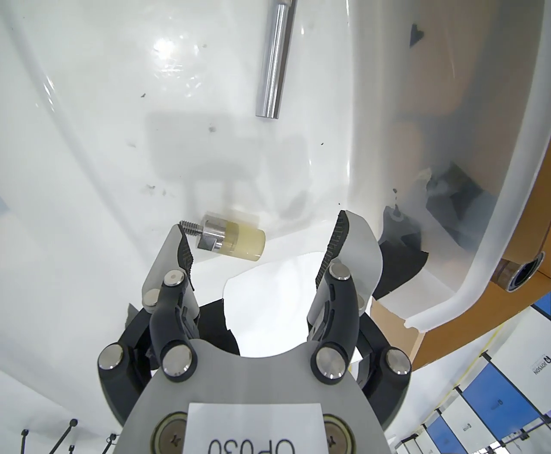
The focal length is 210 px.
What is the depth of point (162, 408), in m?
0.048
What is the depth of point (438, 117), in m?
0.086
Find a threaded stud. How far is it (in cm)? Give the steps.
Position in the image: (228, 241)
Edge pixels: (218, 252), (225, 219)
Size in pixels = sqrt((225 - 218)^2 + (252 - 219)^2) = 34 px
Physical size: about 2.4 cm
Depth = focal length * physical size / size in pixels = 210 * 2.4 / 34 = 14.8 cm
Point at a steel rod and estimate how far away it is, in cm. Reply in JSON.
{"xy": [273, 64], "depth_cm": 11.0}
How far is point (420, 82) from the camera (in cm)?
8.8
